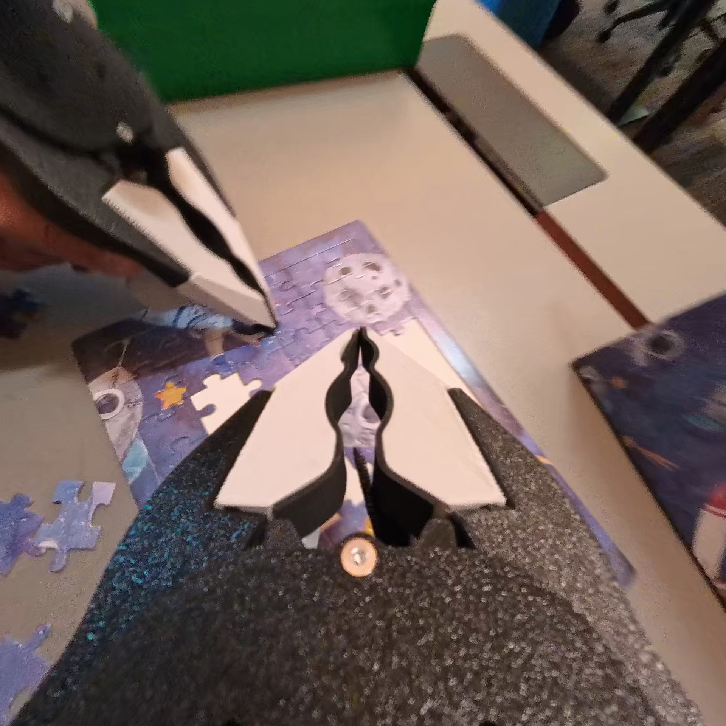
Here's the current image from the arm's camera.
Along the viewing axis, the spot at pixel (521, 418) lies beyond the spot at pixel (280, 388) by 10.9 cm.
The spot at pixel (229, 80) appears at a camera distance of 27.3 cm.
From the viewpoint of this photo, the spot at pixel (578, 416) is 21.0 cm away.
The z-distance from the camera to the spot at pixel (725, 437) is 16.2 cm.
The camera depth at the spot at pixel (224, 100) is 28.0 cm.
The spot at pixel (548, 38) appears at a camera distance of 168.8 cm.
